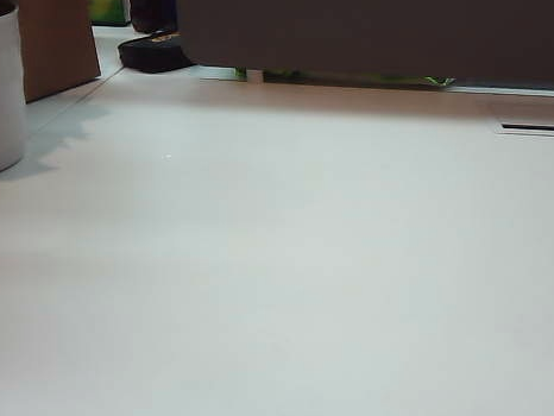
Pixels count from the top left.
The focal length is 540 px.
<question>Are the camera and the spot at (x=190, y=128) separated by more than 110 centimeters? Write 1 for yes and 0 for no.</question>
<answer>0</answer>
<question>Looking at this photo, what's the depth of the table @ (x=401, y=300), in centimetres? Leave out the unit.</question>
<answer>35.1</answer>
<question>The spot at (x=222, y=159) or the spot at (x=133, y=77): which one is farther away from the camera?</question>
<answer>spot at (x=133, y=77)</answer>
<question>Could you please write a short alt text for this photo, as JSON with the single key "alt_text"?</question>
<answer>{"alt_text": "A mostly bare white tabletop with a dark grey panel and a few objects along its far edge."}</answer>
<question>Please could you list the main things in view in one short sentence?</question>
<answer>There is a white tabletop, a dark grey panel, a brown cardboard-like object, a white cylindrical object, a black case-like object and some green items.</answer>
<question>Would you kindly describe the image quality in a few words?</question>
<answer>Soft, slightly blurry and grainy.</answer>
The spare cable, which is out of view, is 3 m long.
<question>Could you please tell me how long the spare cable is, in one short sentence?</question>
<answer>The spare cable is 3 m long.</answer>
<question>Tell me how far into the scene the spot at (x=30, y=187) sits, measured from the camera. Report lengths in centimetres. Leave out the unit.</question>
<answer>49.0</answer>
